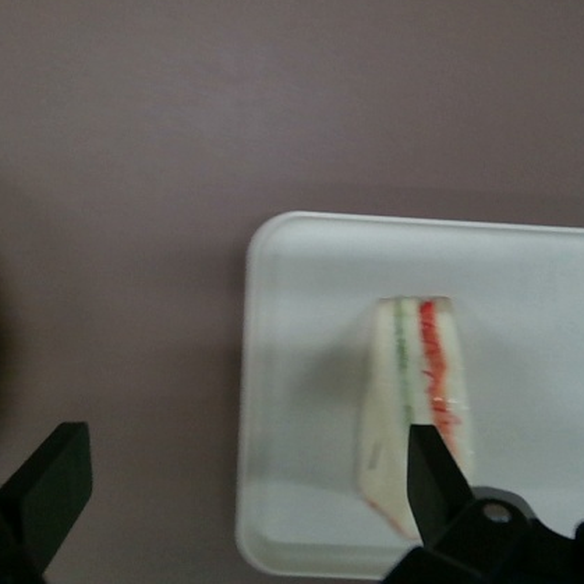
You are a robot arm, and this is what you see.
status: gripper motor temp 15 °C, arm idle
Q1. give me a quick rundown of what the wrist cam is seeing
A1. A white tray with rounded corners sits on a plain brownish-grey surface, with a wedge-shaped sandwich lying on it. Two black gripper fingers come in from the bottom of the frame, and the right one overlaps the sandwich. There's also a dark blurry patch at the left edge.

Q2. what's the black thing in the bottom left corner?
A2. It's one of the gripper's fingers.

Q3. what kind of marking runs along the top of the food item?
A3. Red and green stripes

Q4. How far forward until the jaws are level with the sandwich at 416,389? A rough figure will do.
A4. 16 cm ahead.

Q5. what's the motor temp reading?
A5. The gripper motor is at 15 °C.

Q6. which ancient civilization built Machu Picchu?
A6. The Inca

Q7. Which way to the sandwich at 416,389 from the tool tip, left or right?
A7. Should be right.

